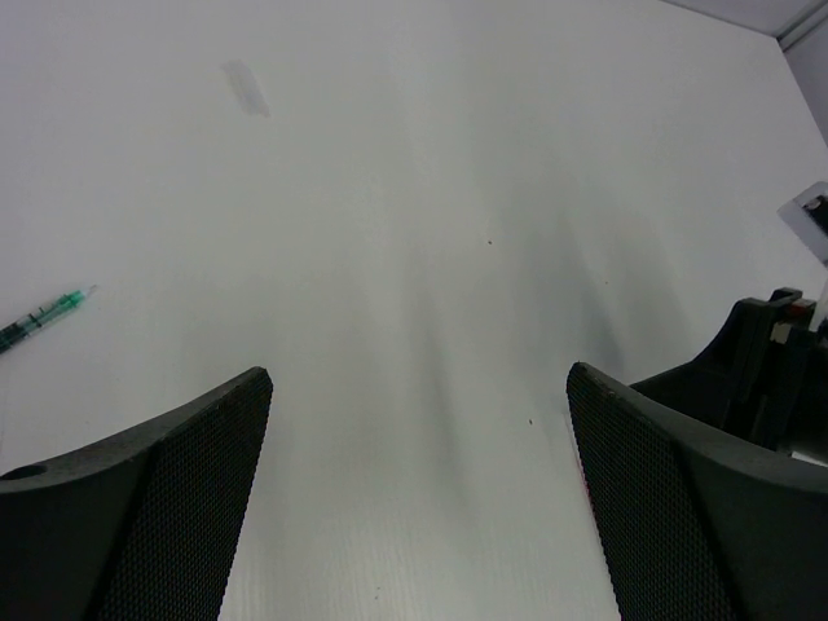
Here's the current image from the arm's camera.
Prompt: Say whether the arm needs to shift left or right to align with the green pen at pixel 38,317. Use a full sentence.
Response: With respect to the fingers, the green pen at pixel 38,317 is located on the left.

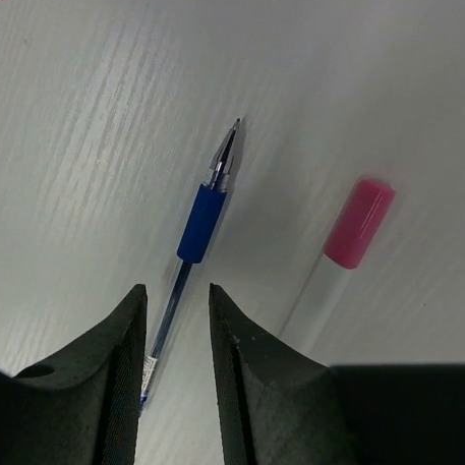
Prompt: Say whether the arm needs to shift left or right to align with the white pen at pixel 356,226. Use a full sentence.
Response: With respect to the fingers, the white pen at pixel 356,226 is located on the right.

